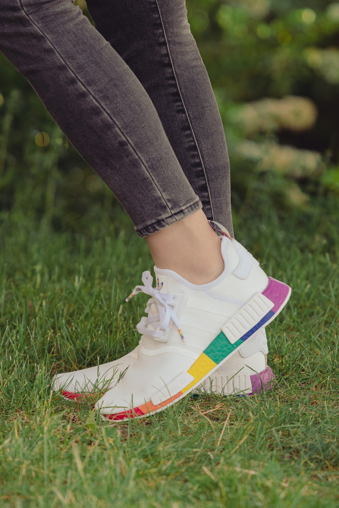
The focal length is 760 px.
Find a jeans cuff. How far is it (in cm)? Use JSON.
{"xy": [168, 219], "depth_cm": 86.6}
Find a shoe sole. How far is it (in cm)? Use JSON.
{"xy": [216, 385], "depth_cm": 94.5}
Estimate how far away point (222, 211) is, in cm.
99.3
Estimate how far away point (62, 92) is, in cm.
84.3
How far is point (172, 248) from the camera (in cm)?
88.5
